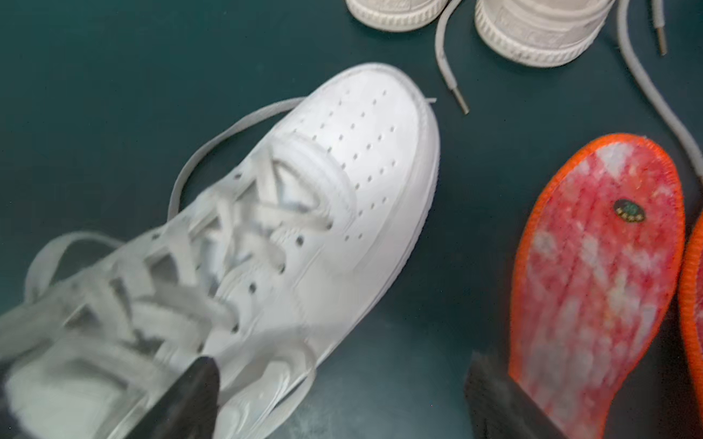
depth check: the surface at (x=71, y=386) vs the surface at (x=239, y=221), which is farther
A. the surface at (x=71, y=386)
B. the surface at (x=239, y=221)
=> B
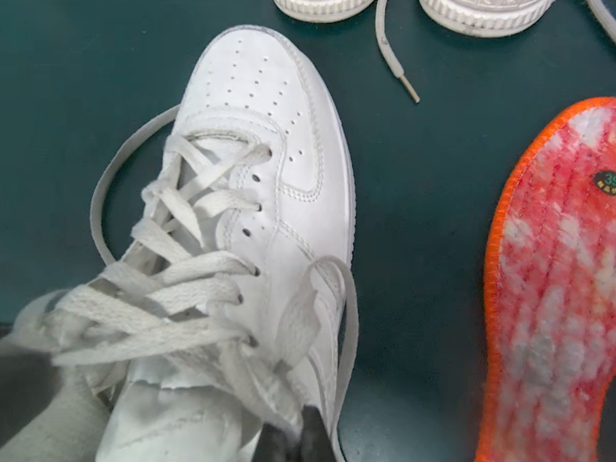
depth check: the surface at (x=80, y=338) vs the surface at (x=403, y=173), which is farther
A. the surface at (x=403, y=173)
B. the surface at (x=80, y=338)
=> A
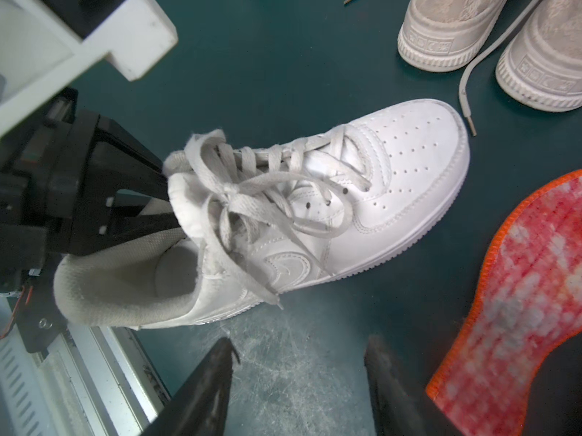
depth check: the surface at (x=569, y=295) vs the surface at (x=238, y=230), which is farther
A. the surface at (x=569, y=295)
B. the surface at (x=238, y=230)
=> A
